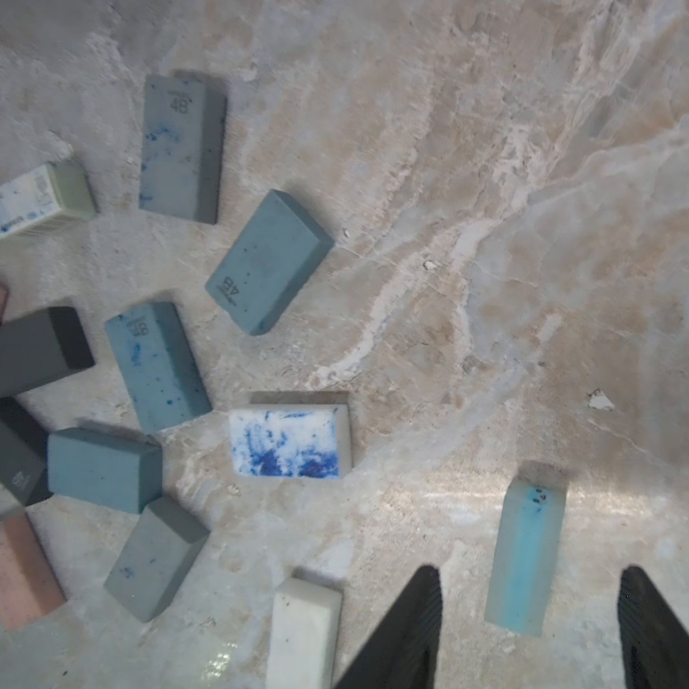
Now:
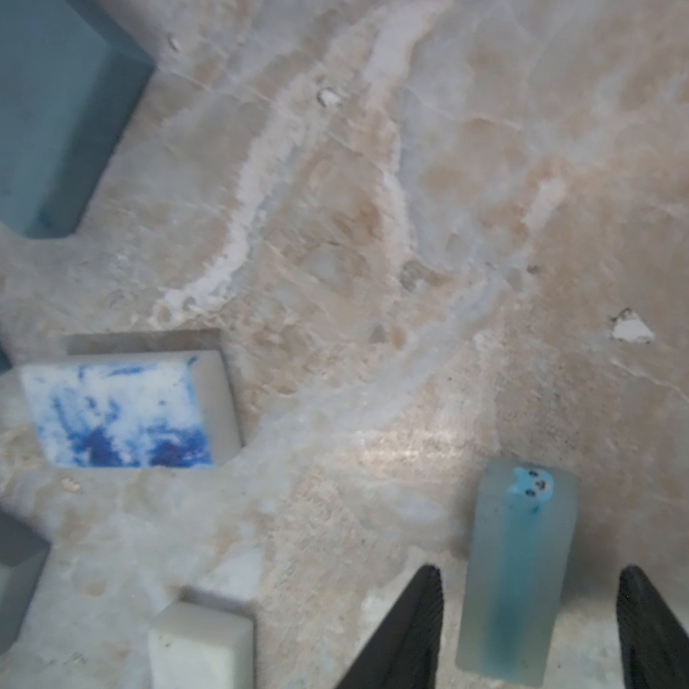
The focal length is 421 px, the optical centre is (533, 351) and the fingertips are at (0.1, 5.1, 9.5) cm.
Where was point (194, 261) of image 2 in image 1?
[339, 350]
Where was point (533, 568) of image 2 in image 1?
[536, 552]
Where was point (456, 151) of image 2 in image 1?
[500, 296]
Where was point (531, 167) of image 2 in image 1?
[542, 307]
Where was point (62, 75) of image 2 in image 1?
[290, 253]
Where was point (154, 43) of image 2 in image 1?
[335, 232]
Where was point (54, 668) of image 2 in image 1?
[191, 628]
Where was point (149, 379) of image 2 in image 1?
[308, 421]
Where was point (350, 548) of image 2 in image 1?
[415, 541]
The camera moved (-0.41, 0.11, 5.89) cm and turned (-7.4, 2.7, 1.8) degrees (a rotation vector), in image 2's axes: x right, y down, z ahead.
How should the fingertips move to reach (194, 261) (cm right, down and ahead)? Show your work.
Same point in image 1: (339, 350)
Lens distortion: small
Without the rotation = (339, 350) rotated by (7.4, -2.7, -1.8) degrees = (312, 301)
Disparity in x = 312 − 194 = 118 px
Pixels from centre = 312 − 533 = -221 px
Depth = (focal length × move right − pixels from centre × move ahead) ÷ disparity = (421 × (-0.41) − (-221) × 5.89) ÷ 118 = (-172.61 − (-1301.69)) ÷ 118 = 1129.08 ÷ 118 = 9.6 cm
Right of the camera = (x − centre x) × depth ÷ focal length = (194 − 533) × 9.6 ÷ 421 = -7.7 cm
Down from the camera = (y − centre y) × depth ÷ focal length = (261 − 351) × 9.6 ÷ 421 = -2.1 cm
From the fingertips = (right, down, depth) − fingertips = (-7.7, -2.1, 9.6) − (0.1, 5.1, 9.5) = (-7.8, -7.2, 0.1) cm
Between the fingers? no
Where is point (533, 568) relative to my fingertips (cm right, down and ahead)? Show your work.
Same point in image 1: (536, 552)
Lens distortion: small
Without the rotation = (536, 552) rotated by (7.4, -2.7, -1.8) degrees = (522, 489)
Disparity in y = 489 − 568 = -79 px
Pixels from centre = 489 − 351 = 138 px
Depth = (focal length × move down − pixels from centre × move ahead) ÷ disparity = (421 × 0.11 − 138 × 5.89) ÷ (-79) = (46.31 − 812.82) ÷ (-79) = -766.51 ÷ (-79) = 9.7 cm
Right of the camera ≈ 0.0 cm
Down from the camera ≈ 4.7 cm
From the fingertips = (right, down, depth) − fingertips = (0.0, 4.7, 9.7) − (0.1, 5.1, 9.5) = (-0.1, -0.4, 0.2) cm
Between the fingers? yes
